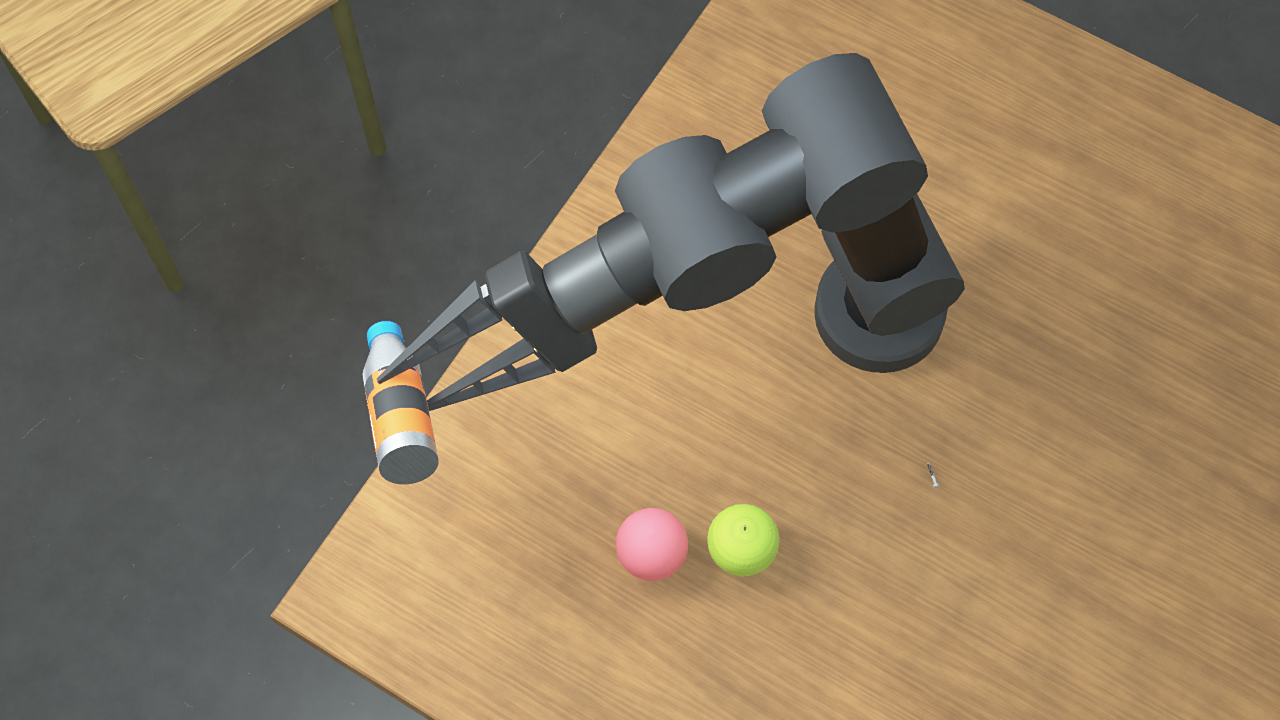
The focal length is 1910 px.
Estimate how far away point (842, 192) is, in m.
1.470
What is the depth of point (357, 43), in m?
2.728
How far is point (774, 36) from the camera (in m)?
2.013
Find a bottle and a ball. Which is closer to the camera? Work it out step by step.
Bottle: pixel (398, 411), depth ~ 156.3 cm
Ball: pixel (652, 544), depth ~ 172.0 cm
Depths: 156.3 < 172.0
Closer to the camera: bottle
